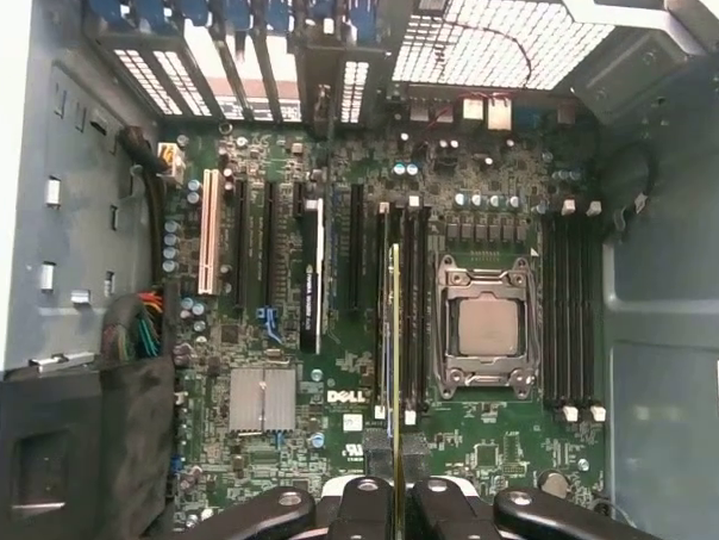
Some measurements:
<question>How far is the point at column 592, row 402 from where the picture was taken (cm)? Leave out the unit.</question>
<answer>33.6</answer>
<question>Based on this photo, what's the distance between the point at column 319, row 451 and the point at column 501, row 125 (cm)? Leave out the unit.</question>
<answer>26.0</answer>
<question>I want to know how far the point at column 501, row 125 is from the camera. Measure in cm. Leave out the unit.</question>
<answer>32.7</answer>
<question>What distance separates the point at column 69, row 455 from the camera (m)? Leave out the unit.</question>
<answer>0.198</answer>
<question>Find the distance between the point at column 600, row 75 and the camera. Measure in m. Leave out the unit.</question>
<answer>0.286</answer>
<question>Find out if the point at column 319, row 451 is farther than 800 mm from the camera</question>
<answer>no</answer>
